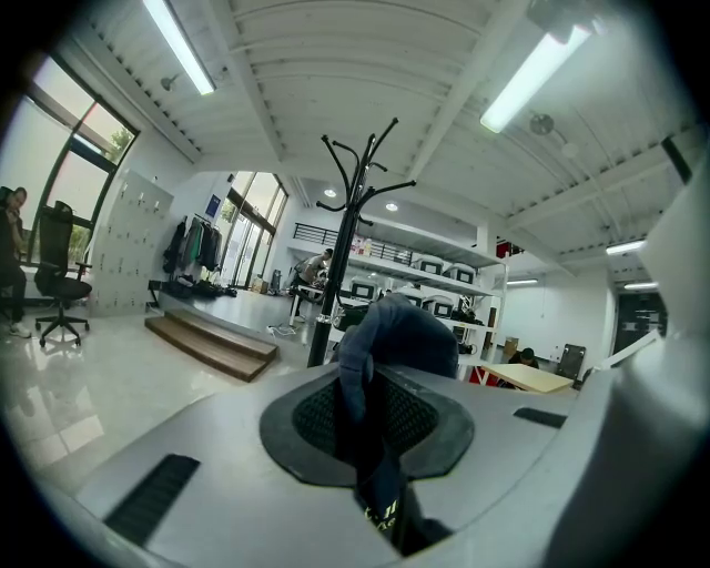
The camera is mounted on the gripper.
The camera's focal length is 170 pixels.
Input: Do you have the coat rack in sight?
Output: Yep.
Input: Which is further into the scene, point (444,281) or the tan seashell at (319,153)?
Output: Not in the image.
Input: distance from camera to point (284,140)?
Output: 5.6 ft.
